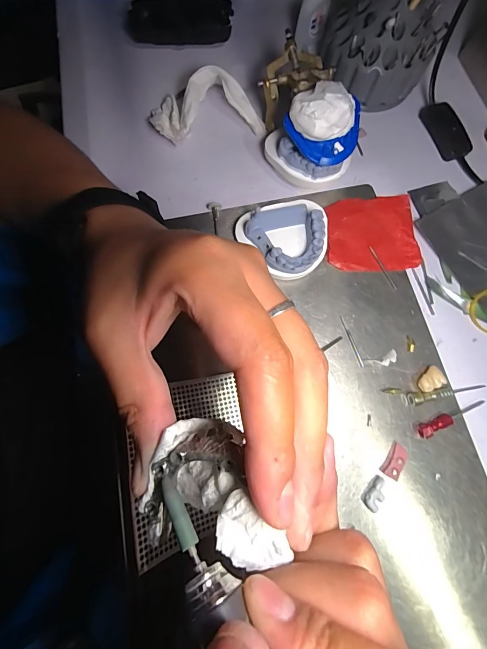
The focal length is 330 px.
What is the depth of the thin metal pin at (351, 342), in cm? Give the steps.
Edges: (340, 316), (363, 367)
Actual size parallel to the image plane ≈ 4.7 cm
Size in pixels = √((363 − 340)² + (367 − 316)²) = 56 px
Distance from the camera = focal length × actual size ÷ size in pixels = 330 × 4.7 ÷ 56 = 27.7 cm
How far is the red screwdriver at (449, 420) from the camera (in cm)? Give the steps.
Edges: (417, 434), (484, 400)
Actual size parallel to the image plane ≈ 5.7 cm
Size in pixels = √((484 − 417)² + (434 − 400)²) = 75 px
Distance from the camera = focal length × actual size ÷ size in pixels = 330 × 5.7 ÷ 75 = 25.1 cm
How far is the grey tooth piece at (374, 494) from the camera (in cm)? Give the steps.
Edges: (383, 477), (366, 507)
Actual size parallel to the image plane ≈ 2.4 cm
Size in pixels = √((383 − 366)² + (507 − 477)²) = 34 px
Distance from the camera = focal length × actual size ÷ size in pixels = 330 × 2.4 ÷ 34 = 23.3 cm
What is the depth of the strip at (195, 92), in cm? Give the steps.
Edges: (149, 122), (264, 123)
Actual size parallel to the image plane ≈ 11.4 cm
Size in pixels = √((264 − 149)² + (123 − 122)²) = 115 px
Distance from the camera = focal length × actual size ÷ size in pixels = 330 × 11.4 ÷ 115 = 32.7 cm
